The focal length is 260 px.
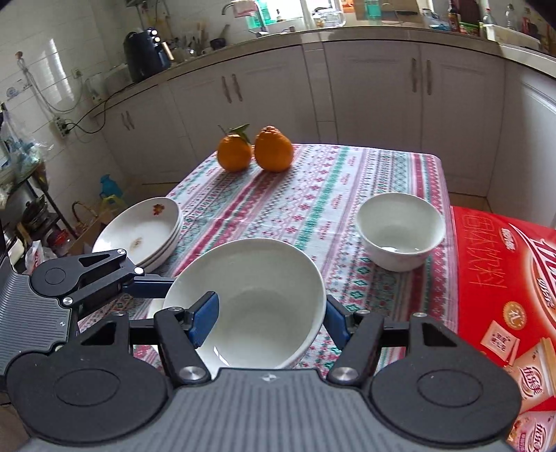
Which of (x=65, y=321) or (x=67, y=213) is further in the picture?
(x=67, y=213)

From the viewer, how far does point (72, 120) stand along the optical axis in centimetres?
130.0

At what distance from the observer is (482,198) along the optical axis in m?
0.919

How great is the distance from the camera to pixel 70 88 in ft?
3.962

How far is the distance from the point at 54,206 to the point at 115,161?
0.738 metres

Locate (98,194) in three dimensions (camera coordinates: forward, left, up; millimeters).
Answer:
(1607, 1267, 327)

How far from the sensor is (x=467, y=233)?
305 millimetres

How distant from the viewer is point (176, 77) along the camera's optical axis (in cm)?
108.8

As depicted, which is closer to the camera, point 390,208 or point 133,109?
point 390,208

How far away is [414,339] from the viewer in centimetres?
6.7

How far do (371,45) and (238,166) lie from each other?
74.6 centimetres

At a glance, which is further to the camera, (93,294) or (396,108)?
(396,108)

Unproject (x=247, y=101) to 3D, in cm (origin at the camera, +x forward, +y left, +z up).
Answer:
(108.8, 9.9, 64.2)

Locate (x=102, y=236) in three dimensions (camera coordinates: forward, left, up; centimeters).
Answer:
(41.4, 31.2, 0.3)

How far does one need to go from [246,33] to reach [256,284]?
1.660 m

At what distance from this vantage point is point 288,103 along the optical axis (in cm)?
103.0

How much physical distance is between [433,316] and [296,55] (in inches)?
40.86

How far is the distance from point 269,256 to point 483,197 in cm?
128.8

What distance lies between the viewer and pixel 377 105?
885 mm

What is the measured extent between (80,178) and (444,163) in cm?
219.3

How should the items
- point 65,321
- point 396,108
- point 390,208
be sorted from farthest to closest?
point 396,108, point 390,208, point 65,321

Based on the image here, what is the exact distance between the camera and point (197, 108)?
119.9 cm

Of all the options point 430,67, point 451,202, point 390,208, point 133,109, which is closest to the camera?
point 390,208
